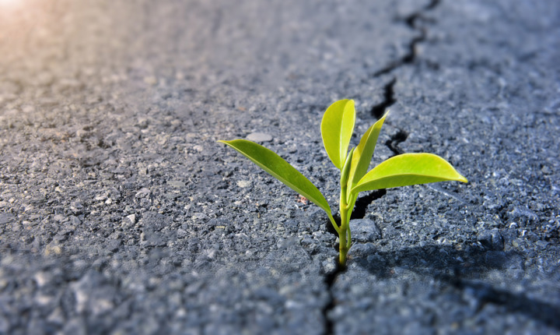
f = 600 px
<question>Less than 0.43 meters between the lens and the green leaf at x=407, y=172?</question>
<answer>Yes.</answer>
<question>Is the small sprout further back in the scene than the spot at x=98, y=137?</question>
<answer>No.</answer>
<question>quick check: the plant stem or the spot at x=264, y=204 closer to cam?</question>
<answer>The plant stem.</answer>
